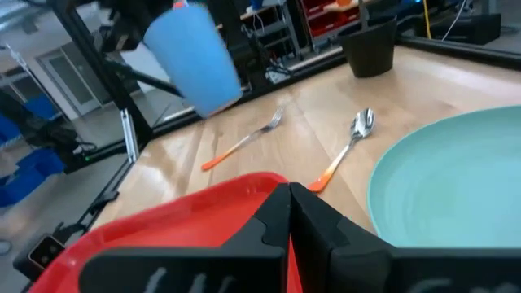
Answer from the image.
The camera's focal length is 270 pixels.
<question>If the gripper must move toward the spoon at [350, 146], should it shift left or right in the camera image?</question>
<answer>Right</answer>
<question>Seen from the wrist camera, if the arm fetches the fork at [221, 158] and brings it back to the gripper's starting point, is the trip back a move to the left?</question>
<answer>No</answer>
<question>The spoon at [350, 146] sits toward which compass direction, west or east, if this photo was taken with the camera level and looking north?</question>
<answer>East</answer>
